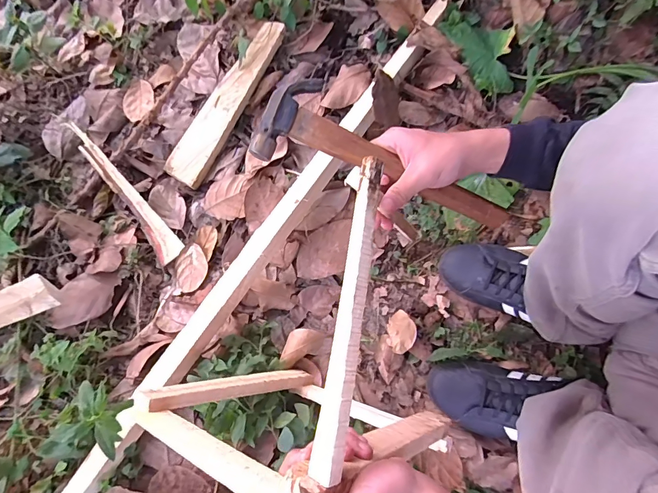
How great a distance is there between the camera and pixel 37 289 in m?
0.57

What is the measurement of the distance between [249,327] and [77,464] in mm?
294

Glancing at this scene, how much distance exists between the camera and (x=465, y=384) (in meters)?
0.57

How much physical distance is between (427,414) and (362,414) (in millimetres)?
88

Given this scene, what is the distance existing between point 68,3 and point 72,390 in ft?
2.56

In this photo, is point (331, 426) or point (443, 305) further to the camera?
point (443, 305)

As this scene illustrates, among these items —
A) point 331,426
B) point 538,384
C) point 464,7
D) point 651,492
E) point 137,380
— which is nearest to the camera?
point 651,492

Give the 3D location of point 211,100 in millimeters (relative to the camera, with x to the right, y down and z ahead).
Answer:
(-216, -270, 732)

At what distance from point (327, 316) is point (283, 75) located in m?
0.46

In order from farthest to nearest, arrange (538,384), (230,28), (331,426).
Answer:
(230,28) → (538,384) → (331,426)

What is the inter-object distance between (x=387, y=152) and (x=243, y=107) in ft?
1.41

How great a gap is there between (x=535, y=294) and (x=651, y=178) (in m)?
0.27

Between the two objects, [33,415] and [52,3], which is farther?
[52,3]

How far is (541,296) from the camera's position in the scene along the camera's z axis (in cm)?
43.3

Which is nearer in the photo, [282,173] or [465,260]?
[465,260]

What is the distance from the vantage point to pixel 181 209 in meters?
0.71

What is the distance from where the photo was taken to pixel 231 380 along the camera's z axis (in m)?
0.52

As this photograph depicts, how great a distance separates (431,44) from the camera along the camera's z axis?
687 mm

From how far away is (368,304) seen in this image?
0.66 m

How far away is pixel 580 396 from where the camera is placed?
0.43 meters

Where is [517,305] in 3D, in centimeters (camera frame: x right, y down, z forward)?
(26.9, 8.5, 56.7)

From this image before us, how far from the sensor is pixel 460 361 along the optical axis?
23.47 inches

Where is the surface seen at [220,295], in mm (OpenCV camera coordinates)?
(-164, 74, 599)
